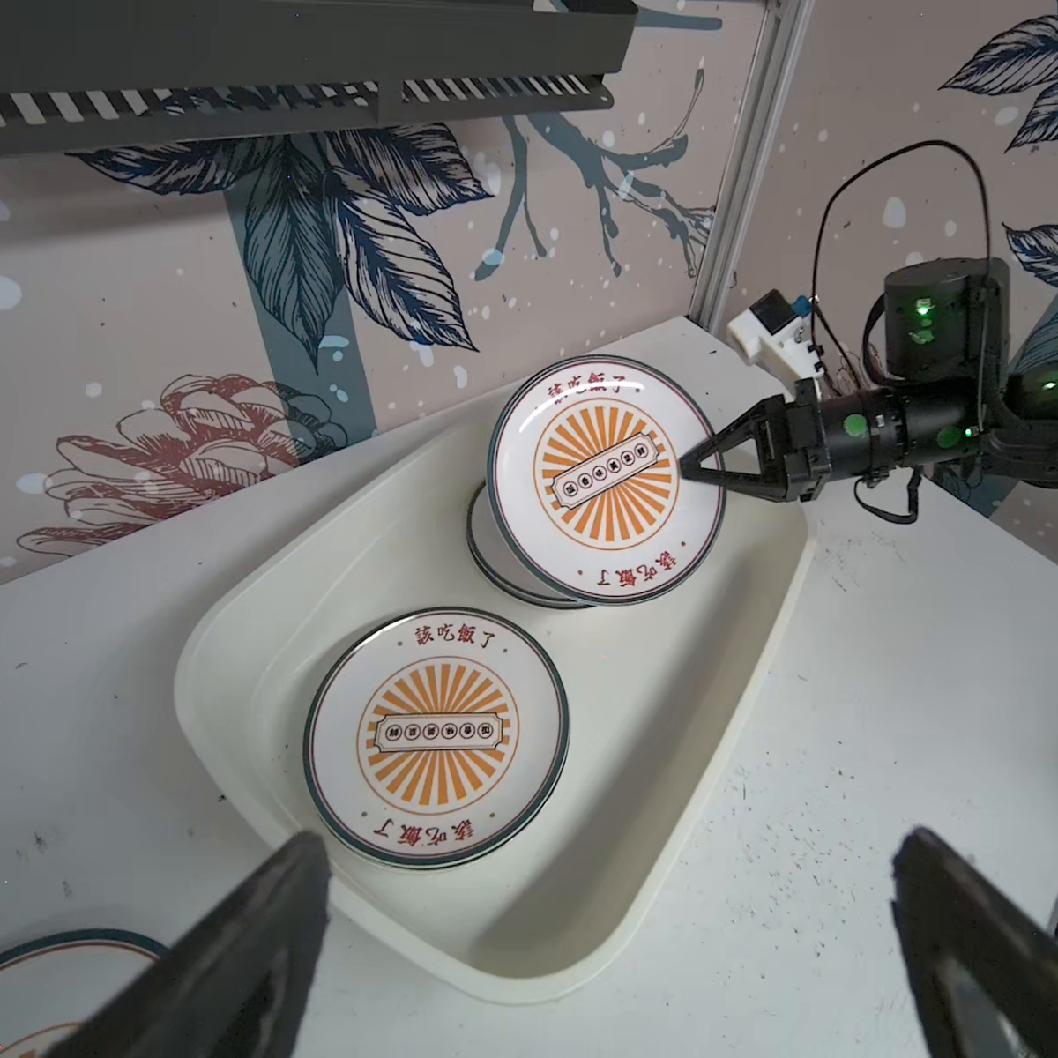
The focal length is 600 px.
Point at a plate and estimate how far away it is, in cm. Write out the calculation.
Position in the image: (433, 747)
Edges: (388, 623), (484, 854)
Apparent span = √((484 - 388)² + (854 - 623)²) = 250 px
Actual span ≈ 17.6 cm
Depth = focal length · actual span / apparent span = 600 · 17.6 / 250 = 42.2 cm
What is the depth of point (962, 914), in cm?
7.7
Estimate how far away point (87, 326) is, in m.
0.438
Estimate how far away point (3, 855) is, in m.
0.358
